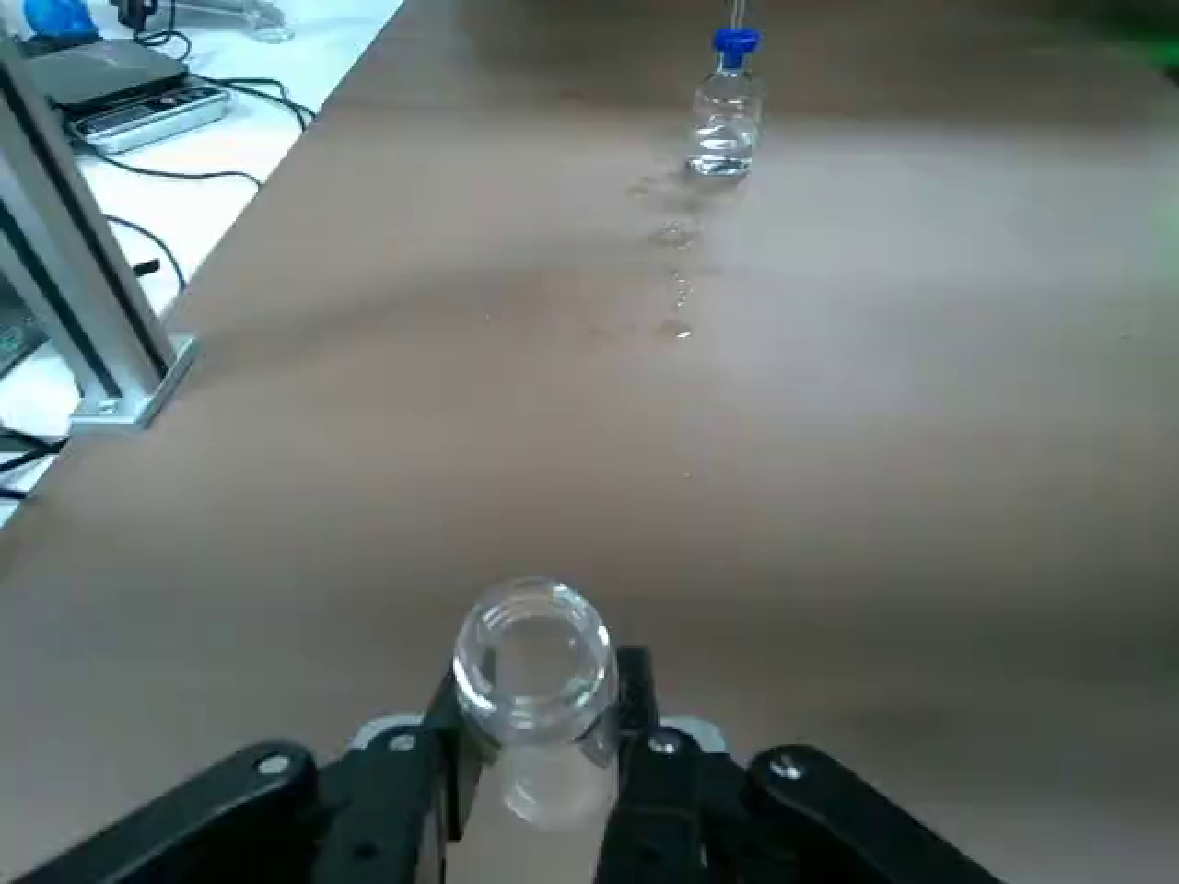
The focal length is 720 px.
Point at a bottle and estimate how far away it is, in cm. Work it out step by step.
Pixel: (726, 109)
Endpoints: (696, 99), (762, 106)
Size in pixels = sqrt((762 - 696)^2 + (106 - 99)^2) = 66 px
True size: about 5.8 cm
Depth = focal length * true size / size in pixels = 720 * 5.8 / 66 = 63.3 cm
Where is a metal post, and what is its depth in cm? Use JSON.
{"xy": [63, 262], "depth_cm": 34.4}
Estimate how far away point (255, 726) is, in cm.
28.7
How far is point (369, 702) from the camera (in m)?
0.294
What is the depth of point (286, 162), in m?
0.650
